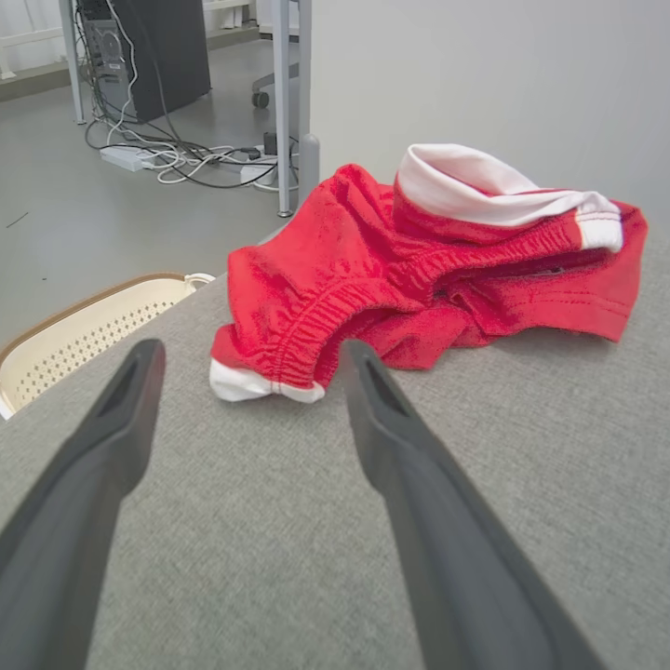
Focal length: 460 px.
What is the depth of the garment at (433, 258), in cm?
22.7
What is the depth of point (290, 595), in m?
0.15
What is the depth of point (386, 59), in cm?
69.4
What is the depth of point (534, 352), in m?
0.22
